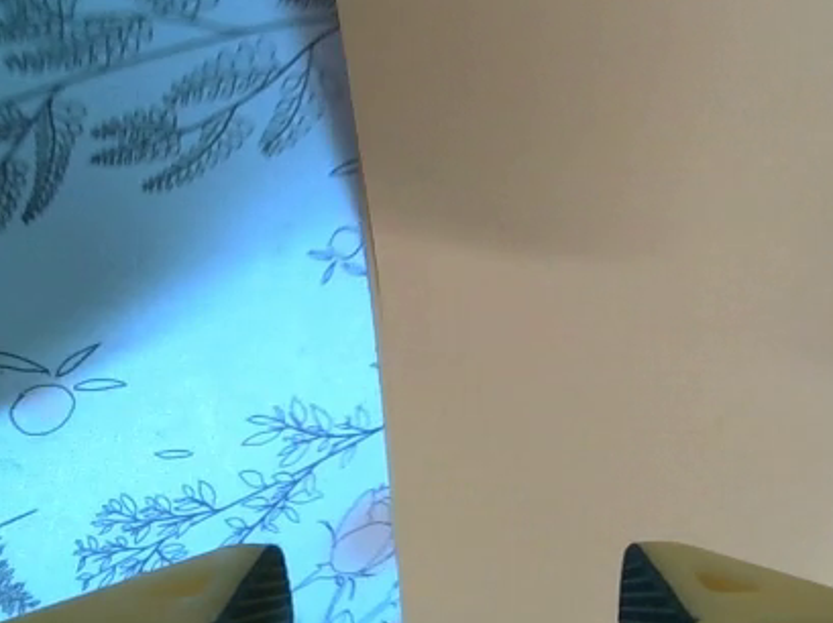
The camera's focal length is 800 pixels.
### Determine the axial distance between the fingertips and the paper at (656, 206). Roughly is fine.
About 2 inches along the axis.

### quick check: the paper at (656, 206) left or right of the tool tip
Right.

